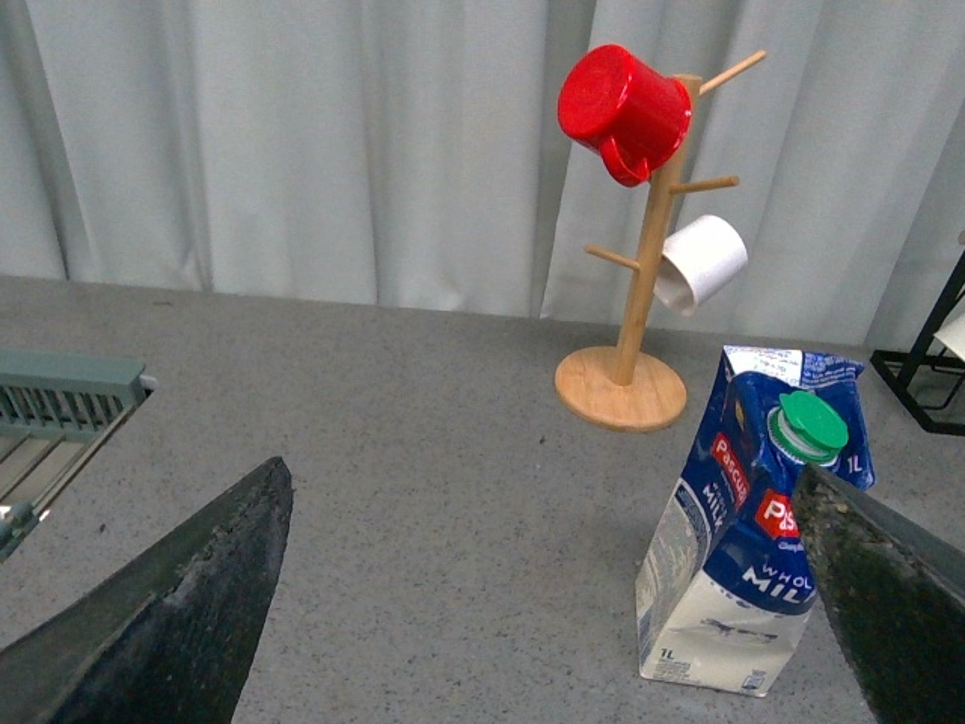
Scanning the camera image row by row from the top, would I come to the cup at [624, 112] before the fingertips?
Yes.
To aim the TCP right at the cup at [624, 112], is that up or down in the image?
Up.
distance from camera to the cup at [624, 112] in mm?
395 mm.
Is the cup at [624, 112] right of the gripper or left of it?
Right.
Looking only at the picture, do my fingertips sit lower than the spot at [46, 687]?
No.
